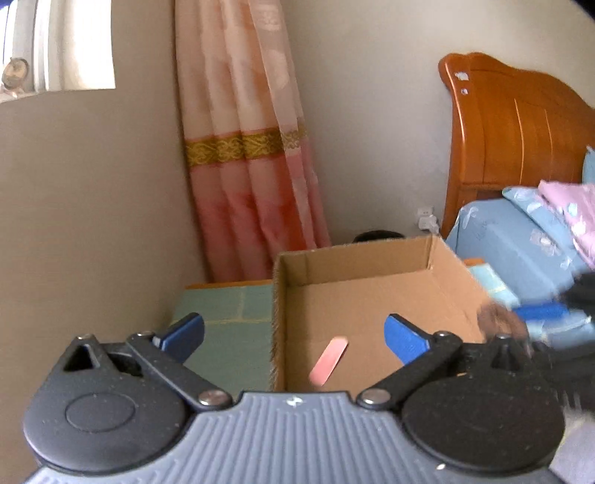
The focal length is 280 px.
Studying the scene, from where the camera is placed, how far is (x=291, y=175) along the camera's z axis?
0.67m

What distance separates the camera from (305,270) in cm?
41.5

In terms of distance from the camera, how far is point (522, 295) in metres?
0.61

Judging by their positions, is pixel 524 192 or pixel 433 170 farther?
pixel 433 170

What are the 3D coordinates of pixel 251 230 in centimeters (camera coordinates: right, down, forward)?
(-10.7, -5.0, 69.0)

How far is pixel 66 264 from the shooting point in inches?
8.41

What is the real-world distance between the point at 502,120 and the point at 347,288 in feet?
3.51

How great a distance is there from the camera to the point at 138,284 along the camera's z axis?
0.37 metres

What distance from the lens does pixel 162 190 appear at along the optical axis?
0.48m

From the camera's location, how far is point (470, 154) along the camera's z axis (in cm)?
86.1

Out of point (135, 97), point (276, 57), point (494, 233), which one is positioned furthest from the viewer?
point (494, 233)

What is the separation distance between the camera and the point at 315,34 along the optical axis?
79.3 centimetres

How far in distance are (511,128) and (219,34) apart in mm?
1152

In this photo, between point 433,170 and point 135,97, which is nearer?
point 135,97

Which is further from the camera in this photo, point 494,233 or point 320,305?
point 494,233

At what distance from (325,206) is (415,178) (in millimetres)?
420

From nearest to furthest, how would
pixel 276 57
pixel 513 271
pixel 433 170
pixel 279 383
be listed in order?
pixel 279 383 → pixel 276 57 → pixel 513 271 → pixel 433 170

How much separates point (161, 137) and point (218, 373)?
1.482ft

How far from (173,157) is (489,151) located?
43.78 inches

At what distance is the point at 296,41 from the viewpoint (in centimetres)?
80.4

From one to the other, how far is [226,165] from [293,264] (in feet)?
1.11

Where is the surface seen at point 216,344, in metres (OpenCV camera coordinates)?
(-0.106, 0.129, 0.354)

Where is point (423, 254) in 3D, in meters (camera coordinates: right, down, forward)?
(0.210, 0.006, 0.417)
